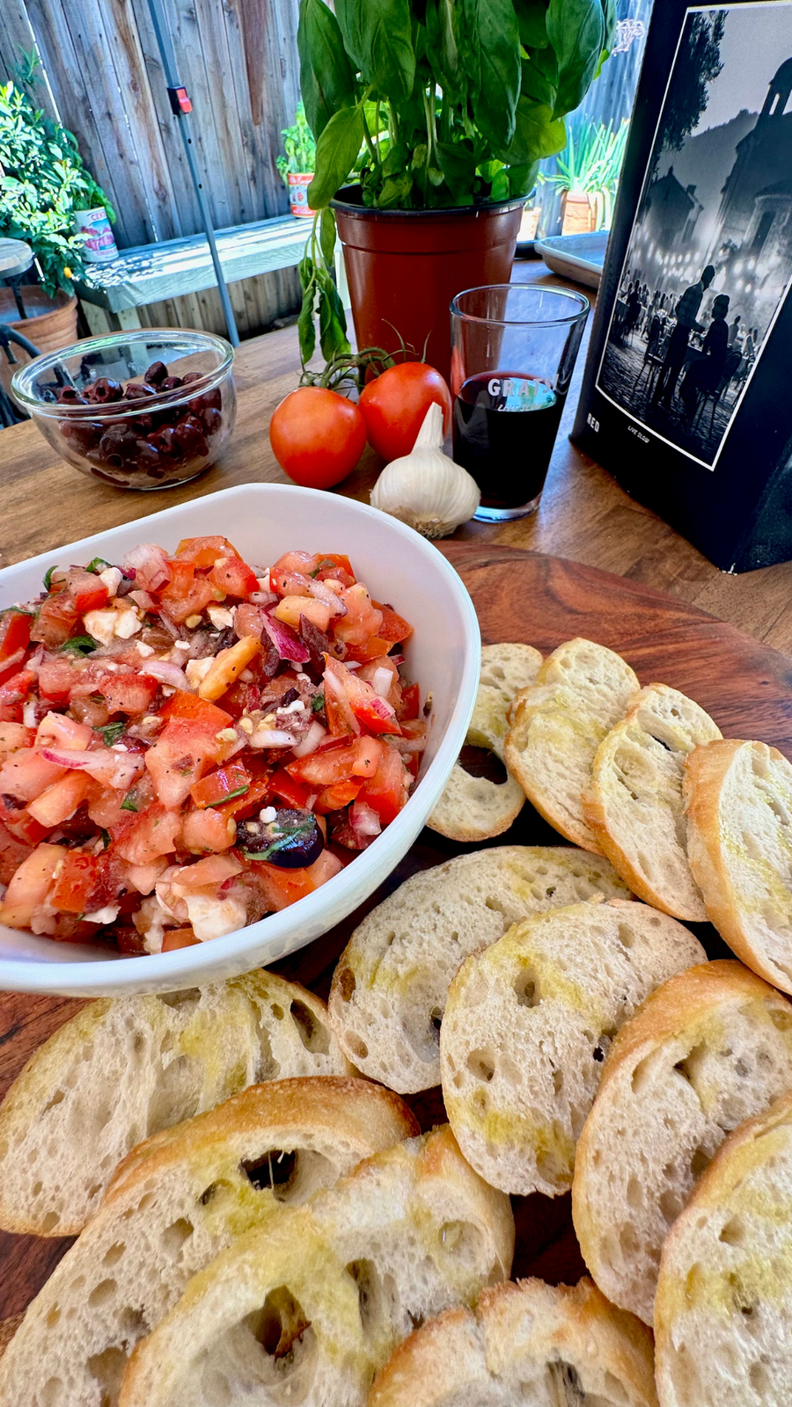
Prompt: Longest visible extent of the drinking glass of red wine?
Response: 10.2 centimetres

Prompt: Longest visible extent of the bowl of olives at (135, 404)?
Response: 9.8 centimetres

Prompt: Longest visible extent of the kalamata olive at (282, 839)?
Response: 2.1 centimetres

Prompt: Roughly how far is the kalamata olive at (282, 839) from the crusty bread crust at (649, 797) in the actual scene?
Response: 11.9 centimetres

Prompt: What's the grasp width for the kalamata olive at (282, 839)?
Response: 1.5 centimetres

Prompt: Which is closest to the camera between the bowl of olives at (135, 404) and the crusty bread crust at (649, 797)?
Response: the crusty bread crust

